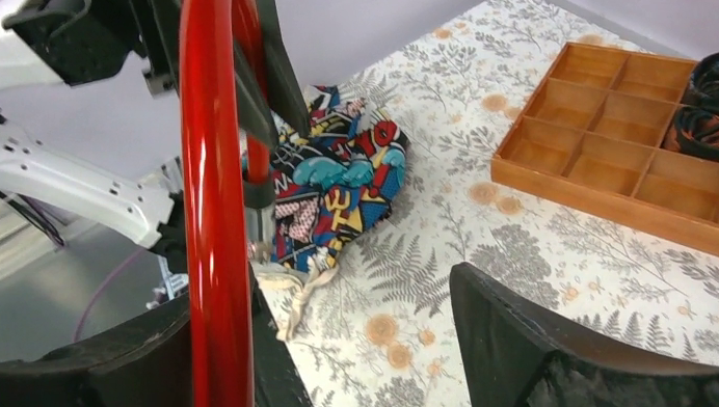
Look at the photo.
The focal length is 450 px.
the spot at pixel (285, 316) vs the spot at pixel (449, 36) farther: the spot at pixel (449, 36)
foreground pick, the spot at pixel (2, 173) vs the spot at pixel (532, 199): the spot at pixel (2, 173)
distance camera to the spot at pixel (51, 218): 31.2 in
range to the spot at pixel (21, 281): 30.0 in
